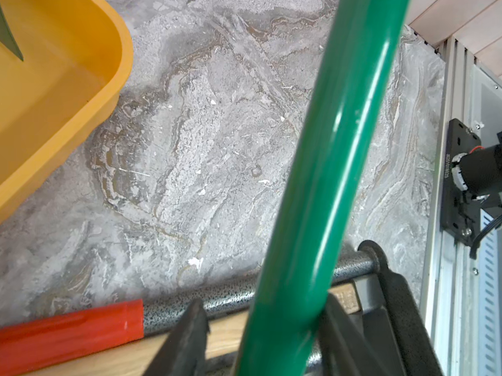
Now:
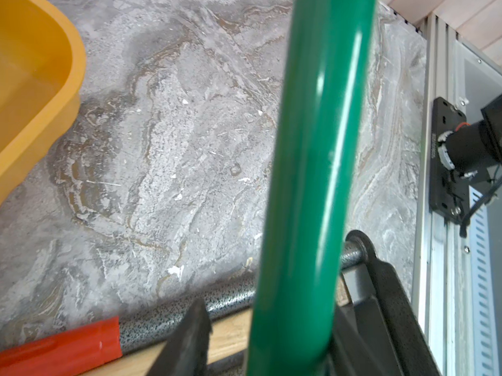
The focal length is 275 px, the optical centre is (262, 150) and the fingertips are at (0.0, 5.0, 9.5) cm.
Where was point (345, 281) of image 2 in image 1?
[357, 289]
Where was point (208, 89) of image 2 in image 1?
[235, 92]
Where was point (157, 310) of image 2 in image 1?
[179, 297]
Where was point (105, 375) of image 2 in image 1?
[127, 354]
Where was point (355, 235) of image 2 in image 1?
[367, 245]
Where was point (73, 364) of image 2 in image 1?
[98, 340]
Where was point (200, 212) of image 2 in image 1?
[221, 208]
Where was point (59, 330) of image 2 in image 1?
[85, 306]
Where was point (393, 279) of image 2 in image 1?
[404, 291]
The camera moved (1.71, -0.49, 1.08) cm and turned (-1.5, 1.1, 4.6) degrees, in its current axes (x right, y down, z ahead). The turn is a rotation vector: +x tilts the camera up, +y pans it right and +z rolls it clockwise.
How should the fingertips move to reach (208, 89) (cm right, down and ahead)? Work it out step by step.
In image 1: (235, 92)
Lens distortion: small
Without the rotation = (235, 92) rotated by (1.5, -1.1, -4.6) degrees = (225, 87)
Shift in x = 225 − 208 = 17 px
Pixels from centre = 225 − 262 = -37 px
Depth = (focal length × move right − pixels from centre × move ahead) ÷ shift = (275 × 1.71 − (-37) × 1.08) ÷ 17 = (470.25 − (-39.96)) ÷ 17 = 510.21 ÷ 17 = 30.0 cm
Right of the camera ≈ -5.9 cm
Down from the camera ≈ -6.2 cm
Offset = (right, down, depth) − fingertips = (-5.9, -6.2, 30.0) − (0.0, 5.0, 9.5) = (-5.9, -11.2, 20.5) cm
Between the fingers? no
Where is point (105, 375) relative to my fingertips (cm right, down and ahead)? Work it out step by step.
In image 1: (127, 354)
Lens distortion: small
Without the rotation = (127, 354) rotated by (1.5, -1.1, -4.6) degrees = (139, 355)
Shift in x = 139 − 105 = 34 px
Pixels from centre = 139 − 262 = -123 px
Depth = (focal length × move right − pixels from centre × move ahead) ÷ shift = (275 × 1.71 − (-123) × 1.08) ÷ 34 = (470.25 − (-132.84)) ÷ 34 = 603.09 ÷ 34 = 17.7 cm
Right of the camera ≈ -10.1 cm
Down from the camera ≈ 13.6 cm
Offset = (right, down, depth) − fingertips = (-10.1, 13.6, 17.7) − (0.0, 5.0, 9.5) = (-10.1, 8.6, 8.2) cm
Between the fingers? no
